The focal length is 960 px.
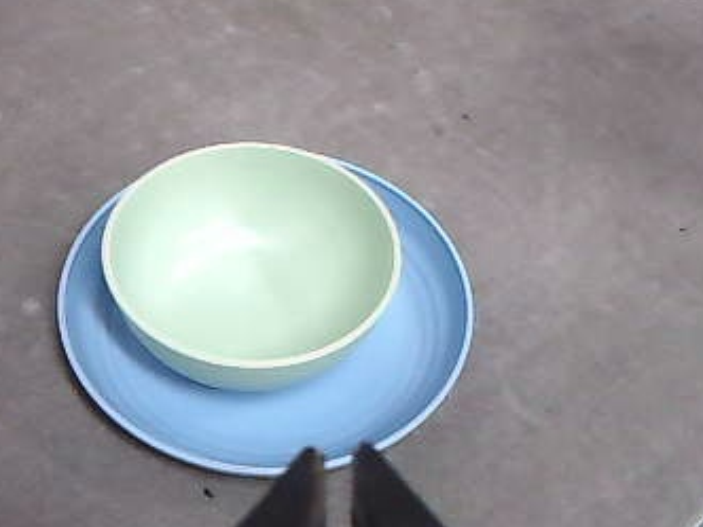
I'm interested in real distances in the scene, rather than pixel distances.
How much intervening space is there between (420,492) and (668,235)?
0.227 meters

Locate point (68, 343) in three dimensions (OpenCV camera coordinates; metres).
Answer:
(-0.129, 0.037, 0.439)

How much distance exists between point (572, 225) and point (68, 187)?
0.285m

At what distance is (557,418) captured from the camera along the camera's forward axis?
18.36 inches

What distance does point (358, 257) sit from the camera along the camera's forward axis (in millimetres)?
487

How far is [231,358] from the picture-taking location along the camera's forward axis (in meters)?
0.462

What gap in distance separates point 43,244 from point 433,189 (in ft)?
0.720

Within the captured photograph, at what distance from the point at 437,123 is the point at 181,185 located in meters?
0.186

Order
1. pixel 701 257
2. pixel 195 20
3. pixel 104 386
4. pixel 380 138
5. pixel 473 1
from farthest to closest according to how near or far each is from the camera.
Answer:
pixel 473 1 > pixel 195 20 > pixel 380 138 > pixel 701 257 > pixel 104 386

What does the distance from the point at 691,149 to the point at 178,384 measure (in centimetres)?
35.7

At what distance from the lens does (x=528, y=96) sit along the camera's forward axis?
627mm

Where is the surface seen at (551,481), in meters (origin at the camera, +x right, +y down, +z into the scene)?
(0.091, 0.100, 0.444)

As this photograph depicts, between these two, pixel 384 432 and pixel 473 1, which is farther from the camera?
pixel 473 1

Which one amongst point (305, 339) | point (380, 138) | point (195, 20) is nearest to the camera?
point (305, 339)

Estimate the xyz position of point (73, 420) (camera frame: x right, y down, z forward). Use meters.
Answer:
(-0.126, 0.071, 0.437)

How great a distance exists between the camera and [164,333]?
465 mm

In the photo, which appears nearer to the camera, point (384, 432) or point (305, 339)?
point (384, 432)

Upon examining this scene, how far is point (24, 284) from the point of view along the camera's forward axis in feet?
1.589

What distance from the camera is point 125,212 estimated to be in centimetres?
45.8

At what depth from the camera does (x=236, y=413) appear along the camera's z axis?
0.447m

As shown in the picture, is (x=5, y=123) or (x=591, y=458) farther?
(x=5, y=123)

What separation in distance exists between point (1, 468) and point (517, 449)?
0.232 m

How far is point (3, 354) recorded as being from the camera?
0.456m
